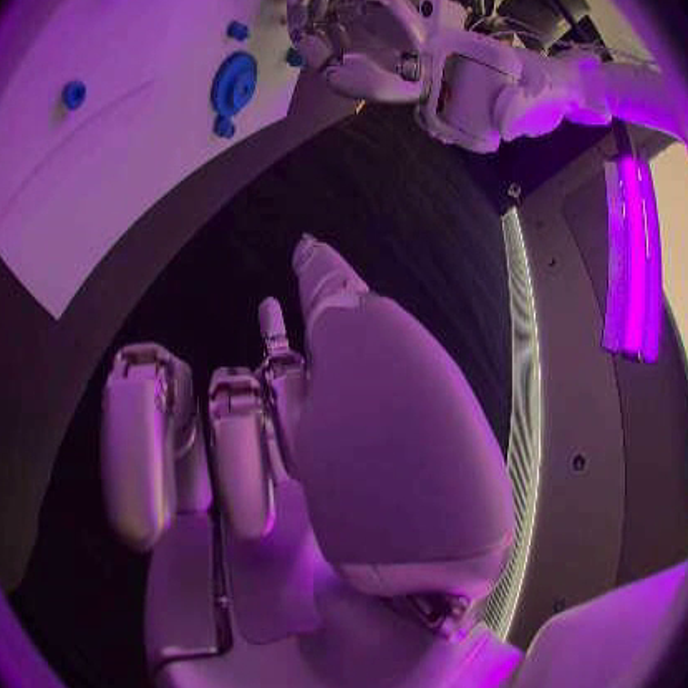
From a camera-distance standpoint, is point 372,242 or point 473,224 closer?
point 372,242

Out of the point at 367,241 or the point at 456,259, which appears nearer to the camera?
the point at 367,241

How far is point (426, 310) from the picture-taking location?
3.500 ft

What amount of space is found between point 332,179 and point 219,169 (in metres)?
0.937

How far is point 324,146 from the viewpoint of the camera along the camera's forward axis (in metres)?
1.100

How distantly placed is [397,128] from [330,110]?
5.189 feet

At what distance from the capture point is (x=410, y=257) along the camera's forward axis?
3.661 ft

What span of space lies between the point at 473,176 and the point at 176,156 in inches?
112.08

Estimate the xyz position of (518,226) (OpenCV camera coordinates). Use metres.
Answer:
(1.929, -1.038, 1.904)

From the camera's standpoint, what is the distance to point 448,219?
56.11 inches

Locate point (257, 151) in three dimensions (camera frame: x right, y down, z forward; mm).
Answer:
(-148, -270, 316)

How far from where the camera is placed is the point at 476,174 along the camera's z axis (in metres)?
2.109

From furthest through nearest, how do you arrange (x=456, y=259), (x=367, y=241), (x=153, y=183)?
(x=456, y=259) → (x=367, y=241) → (x=153, y=183)

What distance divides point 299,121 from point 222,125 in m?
0.254

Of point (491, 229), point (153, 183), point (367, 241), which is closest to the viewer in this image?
point (153, 183)

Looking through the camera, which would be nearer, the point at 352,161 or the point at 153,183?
the point at 153,183

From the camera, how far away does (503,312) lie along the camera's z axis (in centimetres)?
145.3

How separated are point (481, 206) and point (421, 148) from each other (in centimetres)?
78.7

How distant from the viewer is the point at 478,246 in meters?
1.536

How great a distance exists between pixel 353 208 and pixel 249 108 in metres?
0.904

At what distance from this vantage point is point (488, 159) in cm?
228.6

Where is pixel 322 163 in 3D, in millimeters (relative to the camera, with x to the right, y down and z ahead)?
(-111, -785, 1056)

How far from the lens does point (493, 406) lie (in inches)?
44.73
